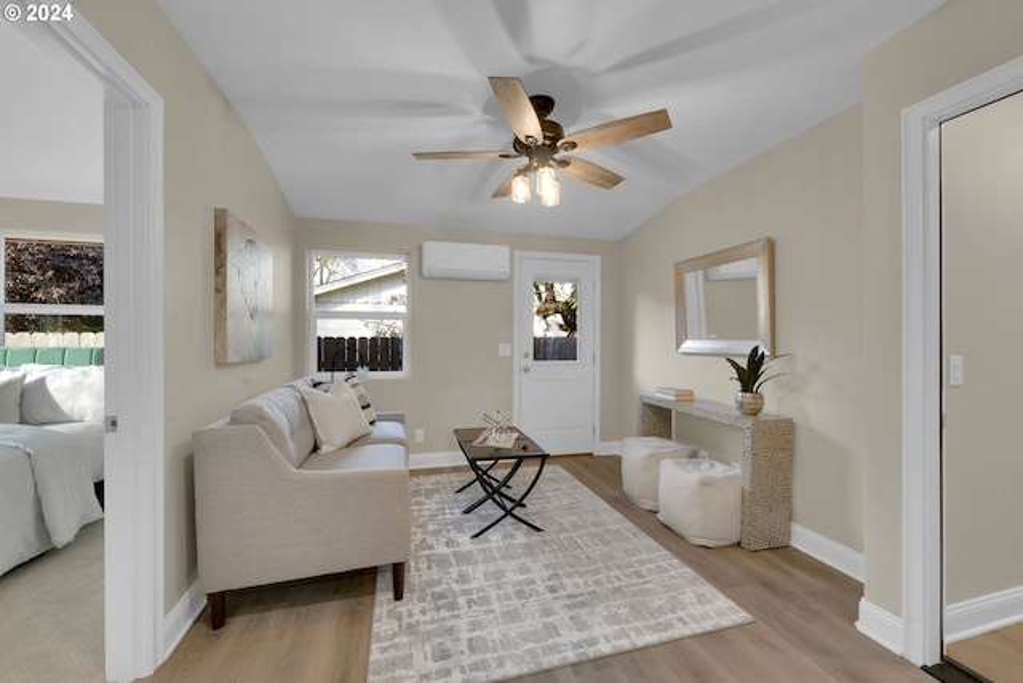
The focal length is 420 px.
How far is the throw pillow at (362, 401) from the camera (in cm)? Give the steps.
Edges: (348, 374), (375, 421)
True size ≈ 42.0 cm
Size in the image = √((375 - 348)² + (421 - 374)²) = 54 px
Depth = focal length · true size / size in the image = 420 · 42.0 / 54 = 326.7 cm
